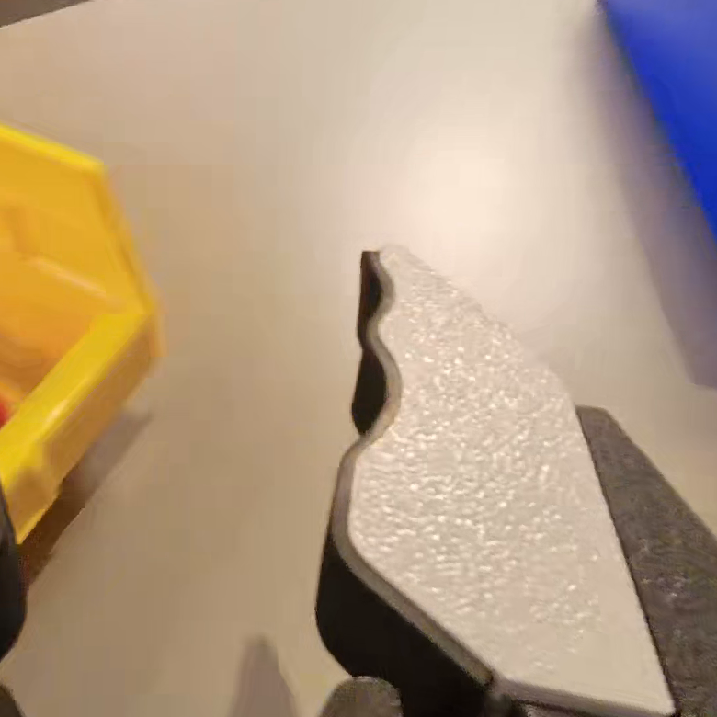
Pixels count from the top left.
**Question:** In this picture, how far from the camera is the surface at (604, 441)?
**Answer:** 96 millimeters

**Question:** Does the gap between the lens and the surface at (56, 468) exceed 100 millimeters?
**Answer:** yes

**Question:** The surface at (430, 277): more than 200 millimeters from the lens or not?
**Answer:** no

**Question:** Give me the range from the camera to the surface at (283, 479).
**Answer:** 260 millimeters

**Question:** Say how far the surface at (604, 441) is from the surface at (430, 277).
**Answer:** 38 millimeters

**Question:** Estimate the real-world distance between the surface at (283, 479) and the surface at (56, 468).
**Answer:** 80 millimeters

